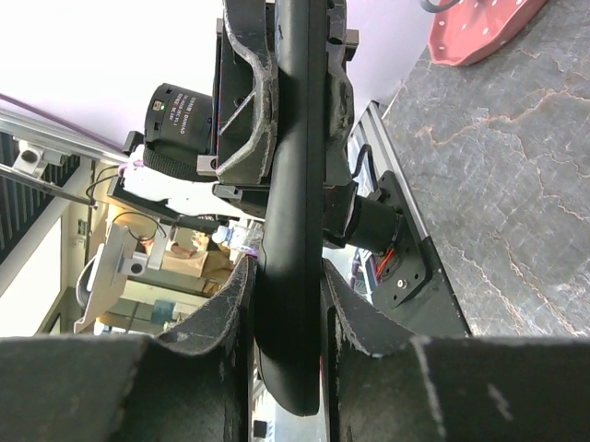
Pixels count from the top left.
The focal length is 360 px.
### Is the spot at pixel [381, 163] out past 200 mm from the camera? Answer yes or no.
Yes

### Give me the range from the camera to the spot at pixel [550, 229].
Maybe 265 mm.

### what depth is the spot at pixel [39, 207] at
Somewhere near 3191 mm.

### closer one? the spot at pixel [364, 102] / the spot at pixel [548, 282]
The closer one is the spot at pixel [548, 282].

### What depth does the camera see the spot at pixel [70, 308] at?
I'd say 3611 mm.

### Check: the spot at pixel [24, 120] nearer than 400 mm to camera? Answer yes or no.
No

